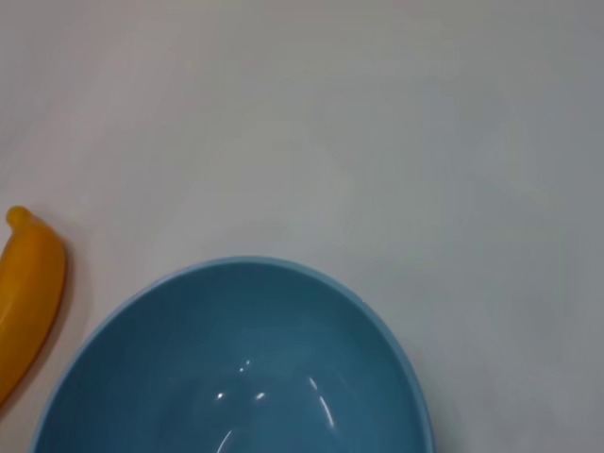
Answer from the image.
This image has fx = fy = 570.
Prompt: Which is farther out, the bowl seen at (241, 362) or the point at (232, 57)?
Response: The point at (232, 57).

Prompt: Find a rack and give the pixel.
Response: No rack in view.

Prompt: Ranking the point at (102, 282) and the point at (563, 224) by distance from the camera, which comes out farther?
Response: The point at (102, 282).

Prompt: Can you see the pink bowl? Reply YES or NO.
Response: NO.

